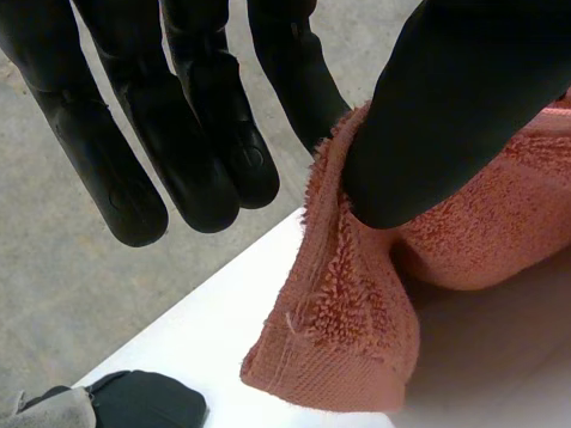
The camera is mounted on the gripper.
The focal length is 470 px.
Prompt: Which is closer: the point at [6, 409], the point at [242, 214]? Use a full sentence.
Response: Comparing the point at [6, 409] and the point at [242, 214], the smaller distance from the camera belongs to the point at [6, 409].

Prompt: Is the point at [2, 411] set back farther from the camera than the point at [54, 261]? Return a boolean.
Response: false

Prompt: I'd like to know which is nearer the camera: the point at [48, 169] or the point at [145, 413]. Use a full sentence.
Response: Looking at the point at [48, 169] and the point at [145, 413], the camera sits closer to the point at [145, 413].

